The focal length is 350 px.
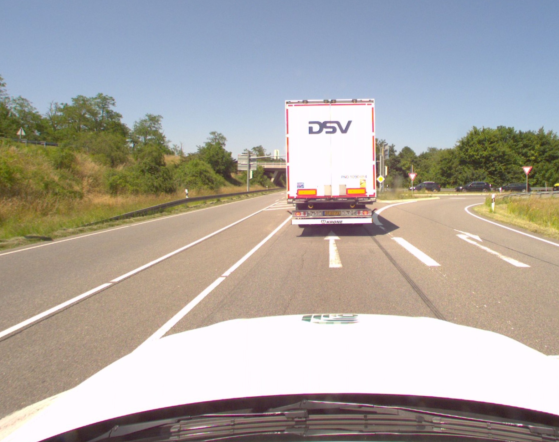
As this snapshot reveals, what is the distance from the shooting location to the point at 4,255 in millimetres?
9158

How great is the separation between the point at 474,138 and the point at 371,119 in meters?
50.4

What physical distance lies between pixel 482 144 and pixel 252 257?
5222cm

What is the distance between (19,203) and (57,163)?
8.47 meters

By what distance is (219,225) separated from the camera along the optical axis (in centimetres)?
1387

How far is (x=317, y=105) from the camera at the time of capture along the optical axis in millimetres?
9560

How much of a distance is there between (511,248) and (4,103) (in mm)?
53507

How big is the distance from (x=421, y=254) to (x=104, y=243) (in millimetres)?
8437

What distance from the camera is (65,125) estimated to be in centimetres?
6659

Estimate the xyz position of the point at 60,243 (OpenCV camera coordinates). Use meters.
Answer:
(-6.06, 0.54, 10.83)

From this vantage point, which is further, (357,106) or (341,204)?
(341,204)

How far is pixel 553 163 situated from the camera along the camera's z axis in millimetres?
46697

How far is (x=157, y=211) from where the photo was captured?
19413 millimetres

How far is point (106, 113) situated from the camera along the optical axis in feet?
225

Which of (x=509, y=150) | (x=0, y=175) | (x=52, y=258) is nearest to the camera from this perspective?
(x=52, y=258)

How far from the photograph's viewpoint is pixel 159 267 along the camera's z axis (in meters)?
6.99

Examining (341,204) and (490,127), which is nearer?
(341,204)

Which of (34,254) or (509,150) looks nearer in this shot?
(34,254)

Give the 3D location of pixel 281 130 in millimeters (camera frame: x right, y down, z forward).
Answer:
(115, -2558, 9733)

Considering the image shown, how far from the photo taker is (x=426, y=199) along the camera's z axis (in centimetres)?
2904

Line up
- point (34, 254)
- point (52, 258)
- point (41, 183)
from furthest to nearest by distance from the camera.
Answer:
point (41, 183) → point (34, 254) → point (52, 258)

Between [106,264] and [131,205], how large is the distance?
1441cm

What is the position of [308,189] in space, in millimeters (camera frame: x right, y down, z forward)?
(901, -912, 9885)
